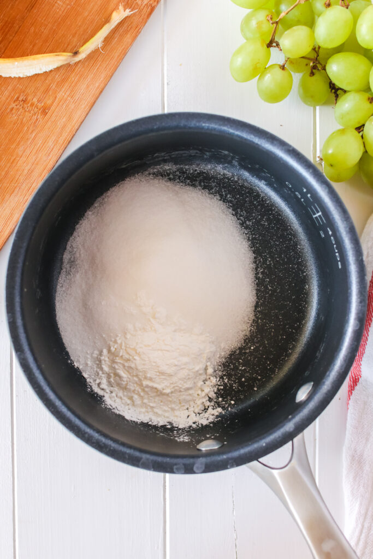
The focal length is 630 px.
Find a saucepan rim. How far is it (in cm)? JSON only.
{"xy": [316, 394], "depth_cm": 31.4}
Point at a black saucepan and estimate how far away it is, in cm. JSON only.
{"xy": [283, 269], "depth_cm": 36.9}
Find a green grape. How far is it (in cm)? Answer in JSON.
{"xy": [249, 60], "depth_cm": 34.9}
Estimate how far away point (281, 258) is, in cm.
36.9
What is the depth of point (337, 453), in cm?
39.7
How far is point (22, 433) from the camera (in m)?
0.379
